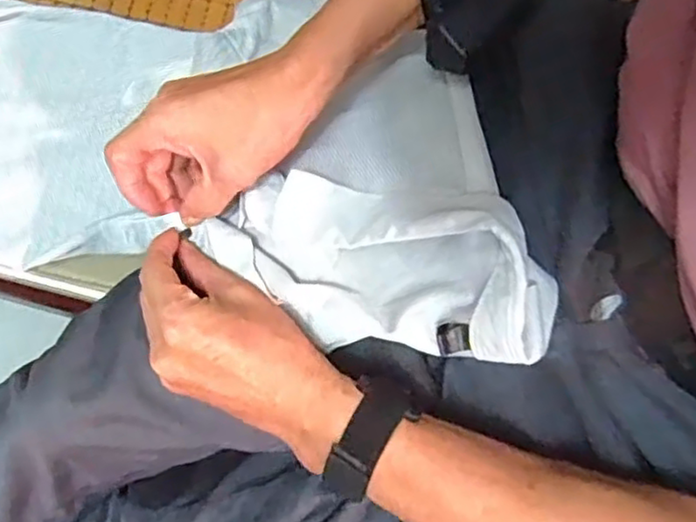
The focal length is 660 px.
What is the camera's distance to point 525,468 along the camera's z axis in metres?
0.346

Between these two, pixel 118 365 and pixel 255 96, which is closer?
pixel 255 96

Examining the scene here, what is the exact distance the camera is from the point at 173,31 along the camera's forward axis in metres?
0.511

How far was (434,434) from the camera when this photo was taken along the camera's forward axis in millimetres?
349

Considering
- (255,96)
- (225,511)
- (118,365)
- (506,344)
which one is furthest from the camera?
(225,511)

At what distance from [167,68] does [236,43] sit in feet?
0.194

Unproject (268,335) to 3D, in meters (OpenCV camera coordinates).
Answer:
(-0.045, 0.040, 0.359)

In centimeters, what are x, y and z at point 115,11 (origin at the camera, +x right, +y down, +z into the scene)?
(-20.1, -21.7, 53.7)

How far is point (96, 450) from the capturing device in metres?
0.419

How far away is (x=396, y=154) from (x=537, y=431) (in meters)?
0.174

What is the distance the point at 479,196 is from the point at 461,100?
0.076m

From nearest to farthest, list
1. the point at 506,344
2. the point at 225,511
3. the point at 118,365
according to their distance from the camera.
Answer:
1. the point at 506,344
2. the point at 118,365
3. the point at 225,511

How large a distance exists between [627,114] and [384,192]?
0.404 ft

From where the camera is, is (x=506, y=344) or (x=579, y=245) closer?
(x=506, y=344)

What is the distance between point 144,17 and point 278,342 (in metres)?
0.342

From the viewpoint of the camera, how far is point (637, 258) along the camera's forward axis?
0.357 meters

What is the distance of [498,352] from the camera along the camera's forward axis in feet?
1.106

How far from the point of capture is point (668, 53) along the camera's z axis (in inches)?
13.93

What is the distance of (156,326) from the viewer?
35.0 cm

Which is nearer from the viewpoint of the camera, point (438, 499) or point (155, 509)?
point (438, 499)

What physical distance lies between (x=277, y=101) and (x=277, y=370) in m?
0.148

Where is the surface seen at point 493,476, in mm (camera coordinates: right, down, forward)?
(64, 101, 336)

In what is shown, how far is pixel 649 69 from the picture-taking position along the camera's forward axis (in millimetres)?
357
